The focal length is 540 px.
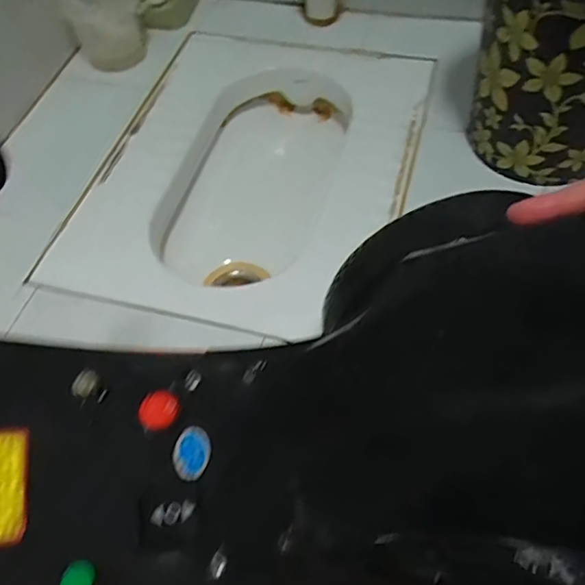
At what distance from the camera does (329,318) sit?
1.466 feet

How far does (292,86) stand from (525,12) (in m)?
0.459

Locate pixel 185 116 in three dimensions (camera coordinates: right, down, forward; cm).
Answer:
(-16.7, -27.5, 84.9)

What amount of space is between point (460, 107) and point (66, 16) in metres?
0.628

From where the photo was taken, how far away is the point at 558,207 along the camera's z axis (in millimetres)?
281

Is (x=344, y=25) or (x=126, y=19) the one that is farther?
(x=344, y=25)

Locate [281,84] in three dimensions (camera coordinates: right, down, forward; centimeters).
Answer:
(-1.8, -35.9, 93.6)

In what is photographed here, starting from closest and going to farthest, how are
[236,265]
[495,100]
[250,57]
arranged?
1. [495,100]
2. [236,265]
3. [250,57]

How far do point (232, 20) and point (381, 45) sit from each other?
0.282 m

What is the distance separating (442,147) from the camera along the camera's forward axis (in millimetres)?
764

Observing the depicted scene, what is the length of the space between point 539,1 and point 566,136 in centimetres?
18.9

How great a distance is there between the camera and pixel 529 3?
0.523 m

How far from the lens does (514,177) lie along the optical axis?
718mm

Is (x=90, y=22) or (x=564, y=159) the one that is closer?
(x=564, y=159)

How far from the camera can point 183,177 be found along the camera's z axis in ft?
2.509

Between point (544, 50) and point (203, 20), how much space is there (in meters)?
0.689

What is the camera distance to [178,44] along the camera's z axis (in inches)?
35.63

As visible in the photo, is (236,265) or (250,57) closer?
(236,265)

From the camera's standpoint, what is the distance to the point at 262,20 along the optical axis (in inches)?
38.67

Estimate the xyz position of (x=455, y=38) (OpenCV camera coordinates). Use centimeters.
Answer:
(24.0, -37.5, 80.0)

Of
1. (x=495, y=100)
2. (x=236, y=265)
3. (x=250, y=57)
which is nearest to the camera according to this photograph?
(x=495, y=100)

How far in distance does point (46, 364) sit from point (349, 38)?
3.044 ft

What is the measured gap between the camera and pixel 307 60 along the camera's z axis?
34.41 inches
